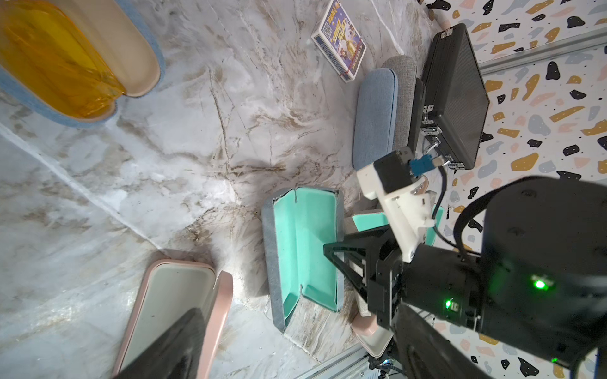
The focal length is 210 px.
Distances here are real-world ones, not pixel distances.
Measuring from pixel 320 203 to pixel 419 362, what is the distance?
0.614 ft

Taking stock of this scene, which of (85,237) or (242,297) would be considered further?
(242,297)

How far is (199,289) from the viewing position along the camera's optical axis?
0.234m

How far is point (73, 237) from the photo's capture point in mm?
177

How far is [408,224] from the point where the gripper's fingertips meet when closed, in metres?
0.142

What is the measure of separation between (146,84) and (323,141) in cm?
22.7

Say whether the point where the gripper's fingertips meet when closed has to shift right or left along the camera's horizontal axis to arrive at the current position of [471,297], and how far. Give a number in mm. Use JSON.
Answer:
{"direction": "right", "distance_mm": 131}

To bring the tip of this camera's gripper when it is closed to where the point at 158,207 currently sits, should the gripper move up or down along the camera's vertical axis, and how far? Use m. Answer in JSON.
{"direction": "up", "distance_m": 0.041}

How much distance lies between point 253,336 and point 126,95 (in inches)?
11.86

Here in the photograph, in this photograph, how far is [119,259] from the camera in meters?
0.198

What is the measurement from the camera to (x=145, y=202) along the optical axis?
0.204 metres

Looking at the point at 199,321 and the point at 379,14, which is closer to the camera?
the point at 199,321

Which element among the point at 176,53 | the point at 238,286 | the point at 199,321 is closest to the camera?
the point at 199,321

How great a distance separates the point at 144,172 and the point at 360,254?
0.724ft

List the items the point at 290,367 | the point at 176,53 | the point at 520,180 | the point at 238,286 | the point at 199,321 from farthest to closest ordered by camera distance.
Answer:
1. the point at 290,367
2. the point at 238,286
3. the point at 176,53
4. the point at 520,180
5. the point at 199,321

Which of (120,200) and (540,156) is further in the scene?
(540,156)

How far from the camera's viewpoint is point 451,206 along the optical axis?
2.456ft

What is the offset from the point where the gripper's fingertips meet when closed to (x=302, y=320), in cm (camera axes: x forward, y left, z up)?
(25.9, -0.4, -14.2)

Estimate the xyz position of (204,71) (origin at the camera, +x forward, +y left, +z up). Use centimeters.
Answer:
(21.9, 9.8, 12.1)

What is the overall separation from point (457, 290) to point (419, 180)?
0.088 m

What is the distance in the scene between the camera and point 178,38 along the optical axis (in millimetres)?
202

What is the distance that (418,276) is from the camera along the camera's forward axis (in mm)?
188

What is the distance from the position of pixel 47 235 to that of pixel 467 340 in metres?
0.990

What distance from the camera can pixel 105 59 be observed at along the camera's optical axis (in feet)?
0.546

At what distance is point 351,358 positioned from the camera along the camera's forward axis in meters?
0.463

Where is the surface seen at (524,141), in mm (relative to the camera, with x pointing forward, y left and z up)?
(622, -657, 153)

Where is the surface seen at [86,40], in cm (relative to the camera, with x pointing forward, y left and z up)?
(15.8, 15.9, 10.9)
